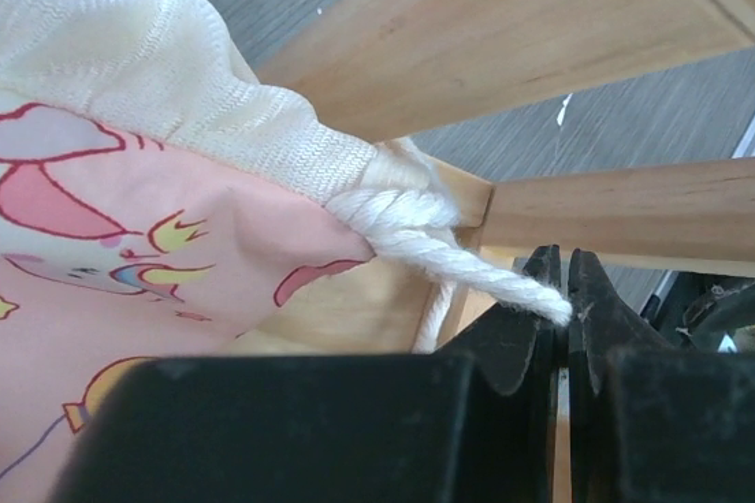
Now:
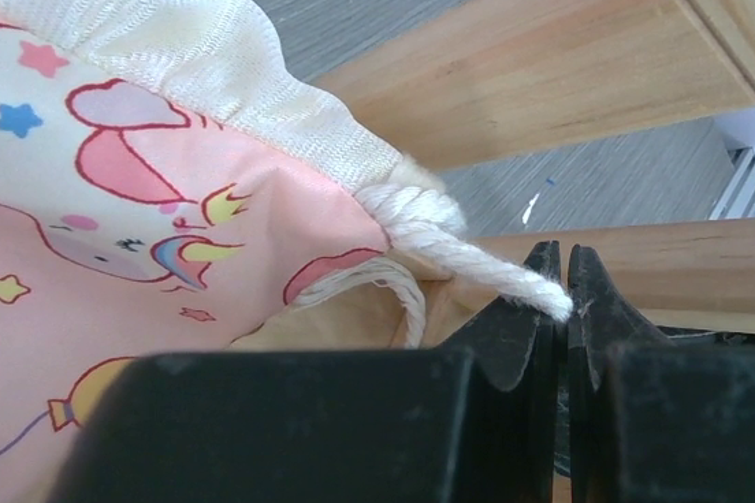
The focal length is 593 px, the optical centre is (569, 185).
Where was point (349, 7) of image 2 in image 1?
out of view
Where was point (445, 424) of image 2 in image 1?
on the gripper
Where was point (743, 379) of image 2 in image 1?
on the gripper
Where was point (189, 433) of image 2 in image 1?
on the gripper
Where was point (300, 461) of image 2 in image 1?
on the gripper
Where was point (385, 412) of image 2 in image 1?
on the gripper
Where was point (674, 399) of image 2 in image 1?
on the gripper
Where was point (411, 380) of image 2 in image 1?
on the gripper
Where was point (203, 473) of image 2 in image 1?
on the gripper
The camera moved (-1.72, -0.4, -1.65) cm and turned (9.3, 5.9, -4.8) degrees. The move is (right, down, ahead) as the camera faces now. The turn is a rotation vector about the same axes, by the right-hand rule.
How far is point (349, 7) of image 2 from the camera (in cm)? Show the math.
In image 1: out of view, so can't triangulate
Depth by eye ≈ 33.4 cm
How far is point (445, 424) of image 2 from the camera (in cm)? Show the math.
In image 1: it moves with the camera, so can't triangulate
Depth by eye ≈ 3.5 cm
